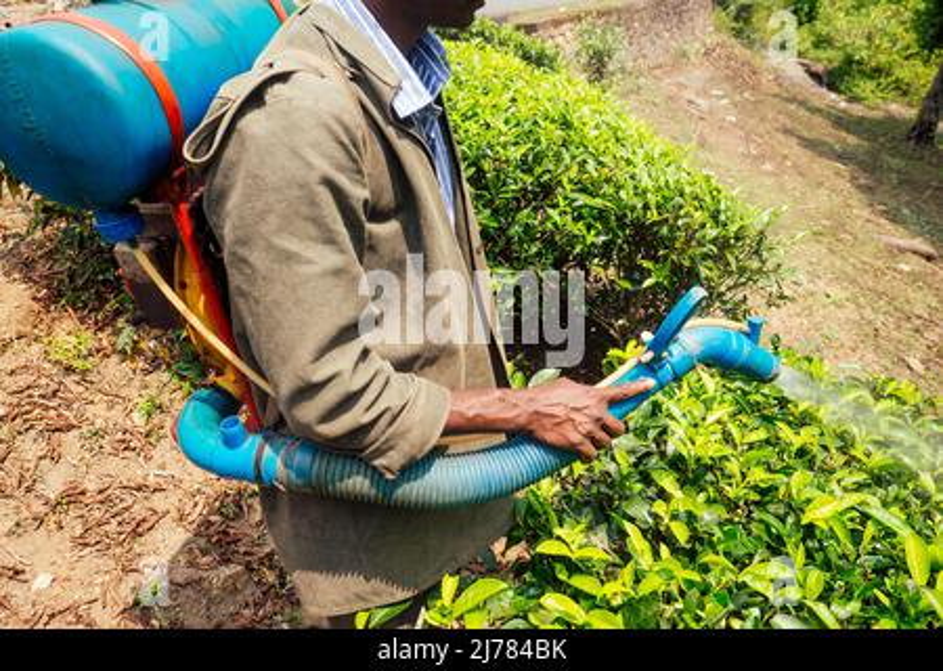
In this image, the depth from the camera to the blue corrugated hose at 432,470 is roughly 113.1 cm.
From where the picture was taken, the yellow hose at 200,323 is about 115.4 cm away.
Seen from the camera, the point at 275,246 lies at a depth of 95.9 cm.
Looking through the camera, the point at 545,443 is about 115.0 cm away.
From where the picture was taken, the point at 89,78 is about 101.4 cm away.
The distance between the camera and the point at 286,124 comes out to 95.1 cm.
